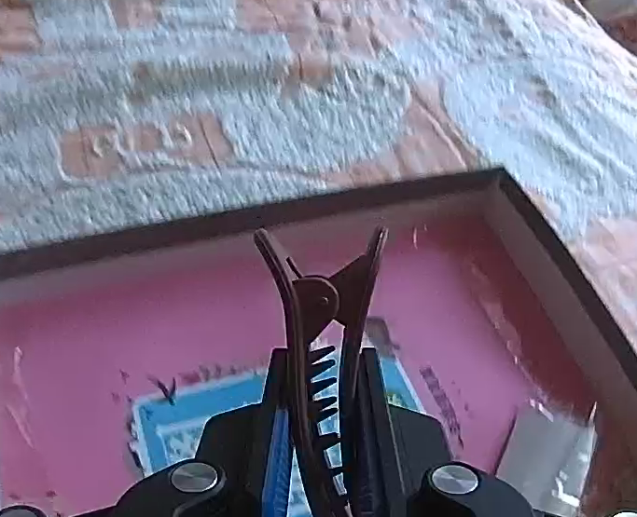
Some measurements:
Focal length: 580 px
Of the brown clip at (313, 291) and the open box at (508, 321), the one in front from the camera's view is the brown clip.
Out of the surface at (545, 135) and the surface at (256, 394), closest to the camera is the surface at (256, 394).
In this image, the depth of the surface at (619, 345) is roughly 25.2 cm.
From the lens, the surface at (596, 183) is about 38.1 cm away.
